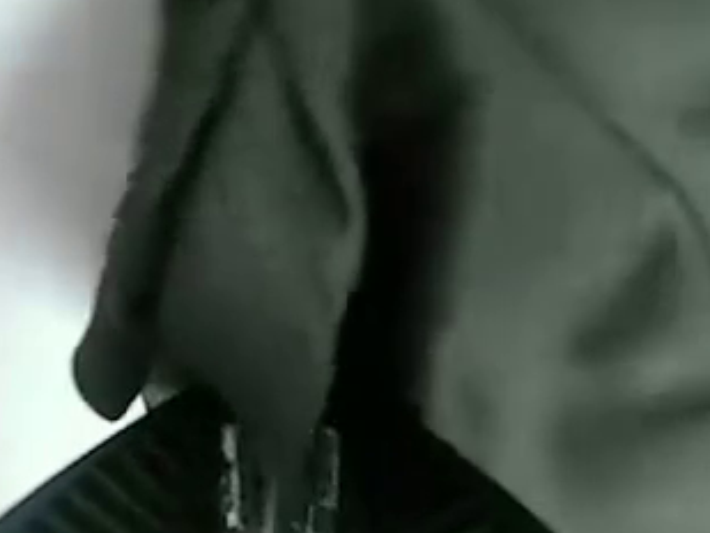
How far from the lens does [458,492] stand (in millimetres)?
108

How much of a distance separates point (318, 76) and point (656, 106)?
0.041 m

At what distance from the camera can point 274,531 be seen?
0.443 feet

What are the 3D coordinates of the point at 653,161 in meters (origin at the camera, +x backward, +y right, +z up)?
(-0.127, 0.036, 0.013)

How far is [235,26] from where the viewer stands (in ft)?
0.369

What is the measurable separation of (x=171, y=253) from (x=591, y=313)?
54 millimetres

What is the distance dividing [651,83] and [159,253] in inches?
2.42

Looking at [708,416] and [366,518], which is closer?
[366,518]

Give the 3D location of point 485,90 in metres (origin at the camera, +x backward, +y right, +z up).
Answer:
(-0.121, 0.015, 0.021)

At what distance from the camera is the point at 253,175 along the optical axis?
120 mm

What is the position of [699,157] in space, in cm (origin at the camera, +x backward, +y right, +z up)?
(-12.7, 4.2, 1.3)

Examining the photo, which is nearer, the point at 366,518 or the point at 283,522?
the point at 366,518

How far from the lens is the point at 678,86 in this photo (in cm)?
12.3

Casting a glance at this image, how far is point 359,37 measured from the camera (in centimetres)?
11.7

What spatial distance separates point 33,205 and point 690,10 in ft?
0.256

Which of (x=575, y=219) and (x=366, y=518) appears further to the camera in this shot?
(x=575, y=219)

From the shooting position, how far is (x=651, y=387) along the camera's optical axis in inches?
5.48

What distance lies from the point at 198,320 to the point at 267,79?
0.031m

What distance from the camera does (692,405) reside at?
141 mm

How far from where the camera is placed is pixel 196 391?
127 millimetres
